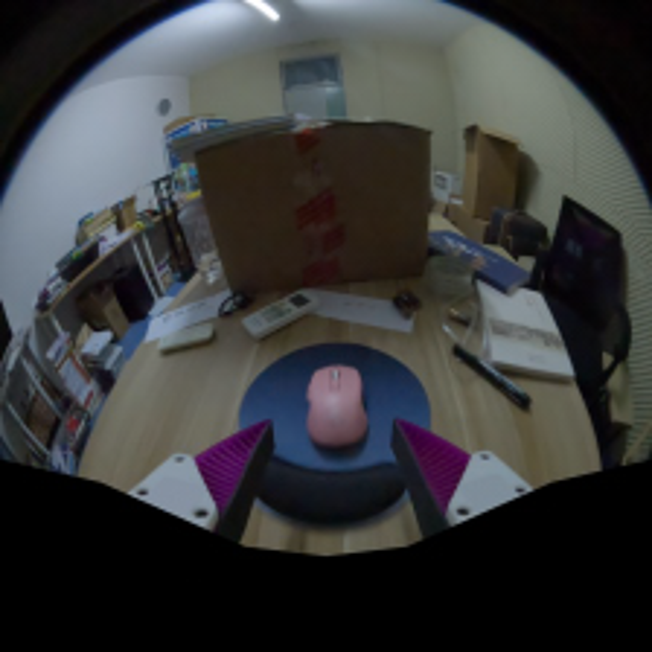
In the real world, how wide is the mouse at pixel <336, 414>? 5.6 cm
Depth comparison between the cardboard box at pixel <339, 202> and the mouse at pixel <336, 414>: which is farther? The cardboard box
